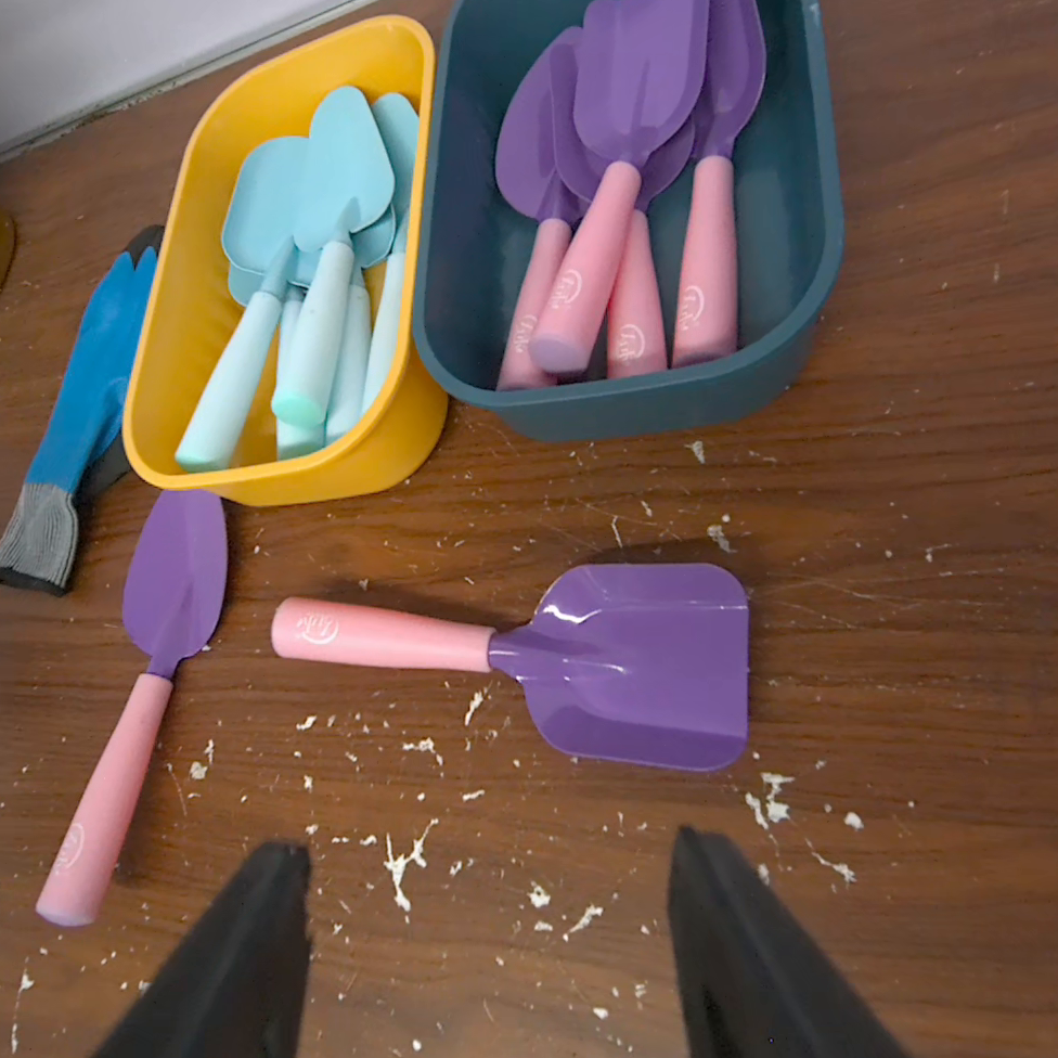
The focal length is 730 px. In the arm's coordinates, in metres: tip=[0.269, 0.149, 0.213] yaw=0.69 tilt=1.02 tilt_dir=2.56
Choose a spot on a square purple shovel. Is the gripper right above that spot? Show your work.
Square purple shovel: at (642, 662)
Spot straight below the gripper: (712, 884)
Error right in the picture ≈ -0.012 m
Error up in the picture ≈ 0.070 m
Picture right, in the arm's axes = (cos(yaw), sin(yaw)) = (cos(0.69), sin(0.69)) = (0.771, 0.637)
Picture up, in the arm's axes = (-sin(yaw), cos(yaw)) = (-0.637, 0.771)
Move = error right * picture right + error up * picture up = -0.012 * (0.771, 0.637) + 0.070 * (-0.637, 0.771) = (-0.054, 0.046) m
New position = tip + move = (0.269, 0.149) + (-0.054, 0.046) = (0.215, 0.195) m
Length of the move = sqrt((-0.054)^2 + 0.046^2) = 0.071 m
Lined up (within 0.02 m)? 0.071 >= 0.02, so no
